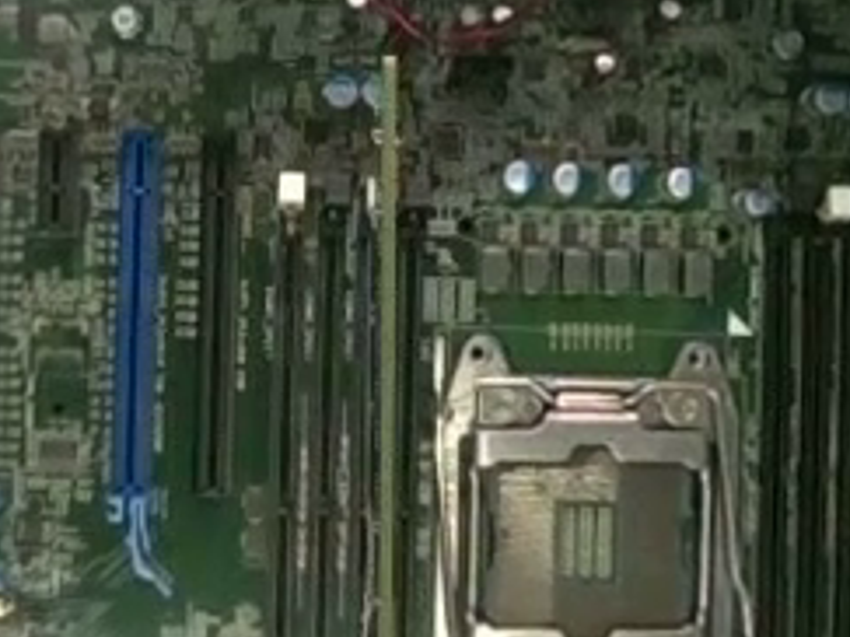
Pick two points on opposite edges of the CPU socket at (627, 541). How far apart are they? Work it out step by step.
True size ≈ 7.6 cm
Edge pixels: (439, 538), (736, 543)
Size in the image = sqrt((736 - 439)^2 + (543 - 538)^2) = 297 px
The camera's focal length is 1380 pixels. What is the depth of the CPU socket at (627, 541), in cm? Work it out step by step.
Distance = focal length * true size / size in the image = 1380 * 7.6 / 297 = 35.3 cm
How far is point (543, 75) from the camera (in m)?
0.354
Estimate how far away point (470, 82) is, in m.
0.353
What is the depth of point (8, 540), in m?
0.348
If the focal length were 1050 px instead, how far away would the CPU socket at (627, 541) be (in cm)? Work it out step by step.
Distance = focal length * true size / size in the image = 1050 * 7.6 / 297 = 26.9 cm
